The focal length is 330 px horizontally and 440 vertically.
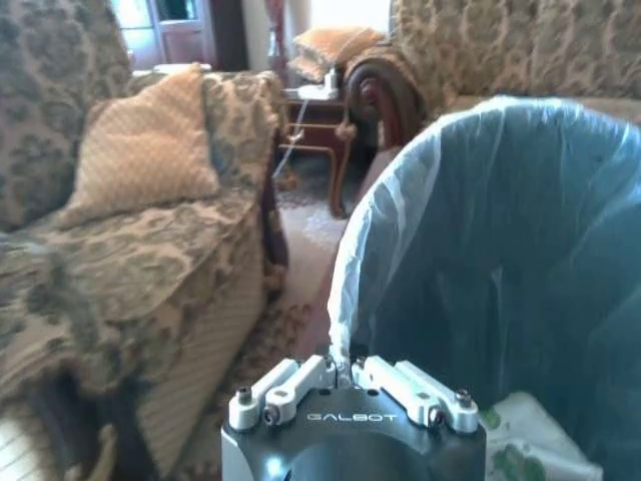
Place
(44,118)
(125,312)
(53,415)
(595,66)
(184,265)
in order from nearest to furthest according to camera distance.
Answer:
(53,415) → (125,312) → (184,265) → (44,118) → (595,66)

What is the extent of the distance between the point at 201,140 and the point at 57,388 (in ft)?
2.225

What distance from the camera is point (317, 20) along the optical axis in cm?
226.6

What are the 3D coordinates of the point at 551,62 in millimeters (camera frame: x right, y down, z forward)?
(1158, -689, 1654)

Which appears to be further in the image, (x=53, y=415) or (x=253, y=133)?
(x=253, y=133)

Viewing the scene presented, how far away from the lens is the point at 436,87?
1492 mm

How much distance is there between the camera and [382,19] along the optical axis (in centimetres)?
213.0

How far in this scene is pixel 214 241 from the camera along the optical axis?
869mm

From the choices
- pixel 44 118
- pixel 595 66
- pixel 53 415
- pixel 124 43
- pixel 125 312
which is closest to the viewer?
pixel 53 415

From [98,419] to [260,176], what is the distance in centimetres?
68.0

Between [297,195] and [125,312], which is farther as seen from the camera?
[297,195]

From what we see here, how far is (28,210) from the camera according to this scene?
935mm

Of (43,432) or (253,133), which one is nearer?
(43,432)

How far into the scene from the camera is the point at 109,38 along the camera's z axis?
47.47 inches

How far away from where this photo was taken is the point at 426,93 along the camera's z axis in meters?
1.476

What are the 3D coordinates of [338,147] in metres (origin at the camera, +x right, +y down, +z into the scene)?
(0.068, -0.367, 1.681)

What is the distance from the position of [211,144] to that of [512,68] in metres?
1.567

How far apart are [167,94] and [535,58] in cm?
175.7

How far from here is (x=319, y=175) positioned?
2238 millimetres

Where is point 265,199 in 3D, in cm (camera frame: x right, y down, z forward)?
(-21.7, -11.8, 119.9)

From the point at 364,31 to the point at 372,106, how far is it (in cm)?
65.4

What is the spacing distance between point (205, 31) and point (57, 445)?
6.742 ft

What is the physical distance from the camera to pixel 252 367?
113.3 cm
